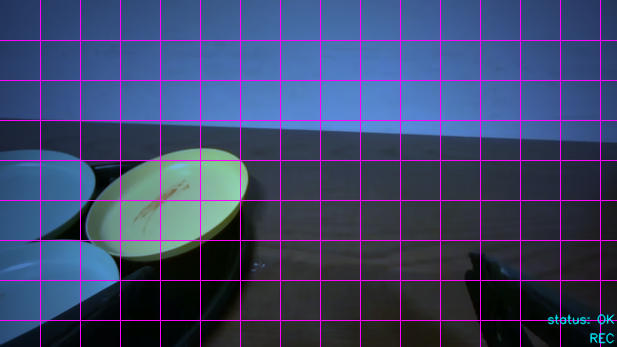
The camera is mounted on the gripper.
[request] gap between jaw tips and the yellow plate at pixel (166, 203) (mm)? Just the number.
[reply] 330
